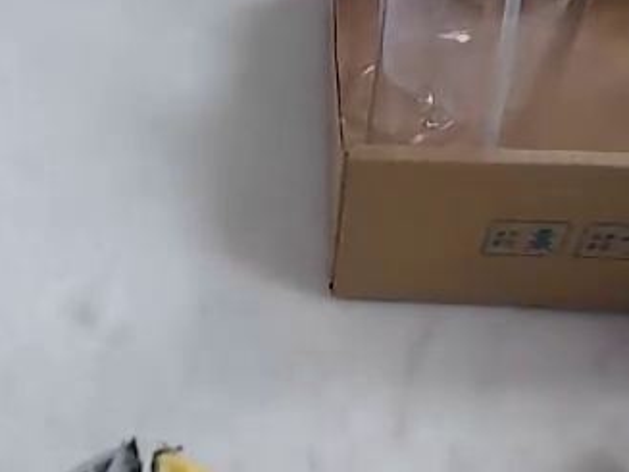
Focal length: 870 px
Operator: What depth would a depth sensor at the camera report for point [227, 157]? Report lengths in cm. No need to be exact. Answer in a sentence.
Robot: The depth is 27 centimetres.
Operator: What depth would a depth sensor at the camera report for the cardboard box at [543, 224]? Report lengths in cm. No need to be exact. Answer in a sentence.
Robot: The depth is 21 centimetres.
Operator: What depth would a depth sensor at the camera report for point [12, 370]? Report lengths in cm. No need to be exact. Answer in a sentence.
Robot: The depth is 21 centimetres.
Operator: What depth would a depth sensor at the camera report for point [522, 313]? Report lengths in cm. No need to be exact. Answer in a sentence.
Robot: The depth is 23 centimetres.
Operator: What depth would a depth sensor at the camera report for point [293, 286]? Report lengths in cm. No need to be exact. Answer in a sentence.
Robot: The depth is 24 centimetres.
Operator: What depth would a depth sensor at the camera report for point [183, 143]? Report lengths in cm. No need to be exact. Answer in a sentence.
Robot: The depth is 27 centimetres.
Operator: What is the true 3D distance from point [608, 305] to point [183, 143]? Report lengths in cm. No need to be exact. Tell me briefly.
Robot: 13 centimetres or so.
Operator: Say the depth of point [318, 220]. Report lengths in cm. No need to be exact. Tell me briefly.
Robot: Close to 25 centimetres.
